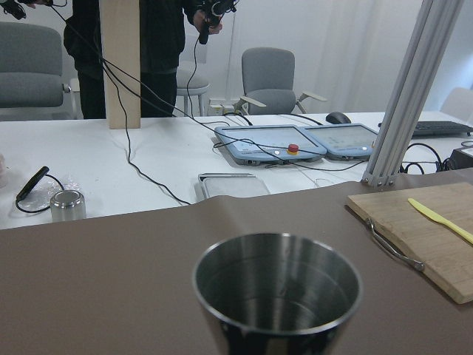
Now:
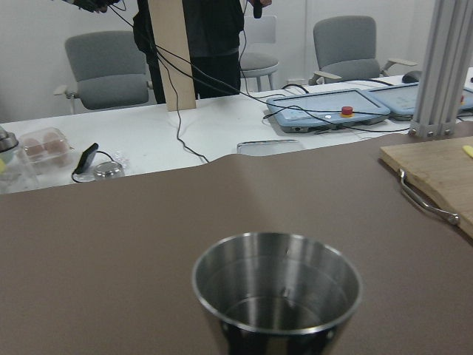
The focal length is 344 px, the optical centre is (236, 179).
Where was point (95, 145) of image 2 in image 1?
[45, 169]
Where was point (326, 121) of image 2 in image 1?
[275, 157]
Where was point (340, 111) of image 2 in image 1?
[286, 148]
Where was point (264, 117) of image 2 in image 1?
[215, 145]
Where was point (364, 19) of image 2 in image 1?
[286, 53]
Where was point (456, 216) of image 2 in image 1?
[421, 264]
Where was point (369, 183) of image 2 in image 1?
[345, 230]
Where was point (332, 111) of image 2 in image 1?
[279, 147]
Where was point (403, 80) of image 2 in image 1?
[328, 120]
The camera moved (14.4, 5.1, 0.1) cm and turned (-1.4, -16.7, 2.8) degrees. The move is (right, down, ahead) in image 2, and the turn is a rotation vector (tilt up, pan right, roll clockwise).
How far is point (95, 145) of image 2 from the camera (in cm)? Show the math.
In image 1: (45, 169)
Lens distortion: small
Without the rotation = (45, 169) rotated by (1.4, 16.7, -2.8) degrees = (160, 168)
Parallax in x = 160 - 95 = 65 px
Pixels from centre = 160 - 236 = -76 px
Depth = (focal length * move right - pixels from centre * move ahead) / parallax = (344 * 14.4 - (-76) * 0.1) / 65 = (4953.6 - (-7.6)) / 65 = 4961.2 / 65 = 76.3 cm
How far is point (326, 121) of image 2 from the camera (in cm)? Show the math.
In image 1: (275, 157)
Lens distortion: small
Without the rotation = (275, 157) rotated by (1.4, 16.7, -2.8) degrees = (382, 142)
Parallax in x = 382 - 326 = 56 px
Pixels from centre = 382 - 236 = 146 px
Depth = (focal length * move right - pixels from centre * move ahead) / parallax = (344 * 14.4 - 146 * 0.1) / 56 = (4953.6 - 14.6) / 56 = 4939 / 56 = 88.2 cm
